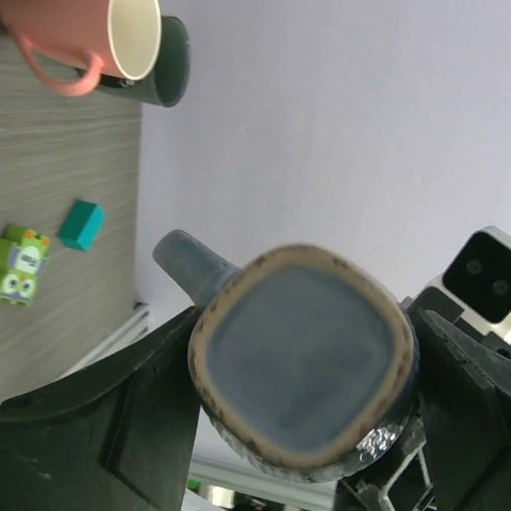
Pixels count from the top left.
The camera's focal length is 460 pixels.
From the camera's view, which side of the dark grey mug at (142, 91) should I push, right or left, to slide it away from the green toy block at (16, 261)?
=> left
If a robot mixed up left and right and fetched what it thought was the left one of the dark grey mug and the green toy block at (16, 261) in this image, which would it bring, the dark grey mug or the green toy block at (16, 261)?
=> the dark grey mug
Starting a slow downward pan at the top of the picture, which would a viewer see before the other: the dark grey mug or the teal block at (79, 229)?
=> the dark grey mug
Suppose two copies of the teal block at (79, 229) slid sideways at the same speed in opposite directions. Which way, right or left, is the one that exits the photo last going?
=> right
